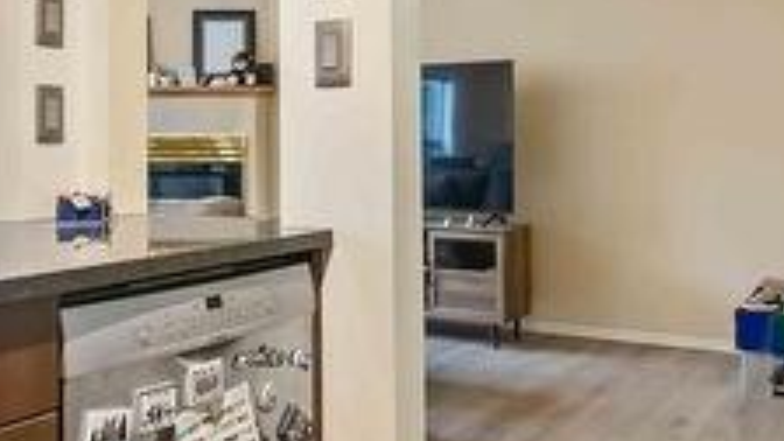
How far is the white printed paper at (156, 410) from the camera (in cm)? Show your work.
Opposite edges: (156, 382), (156, 432)
Physical span ≈ 7.2 cm
Apparent span = 432 - 382 = 50 px
Focal length ≈ 960 px
Depth = focal length · physical span / apparent span = 960 · 7.2 / 50 = 138.2 cm
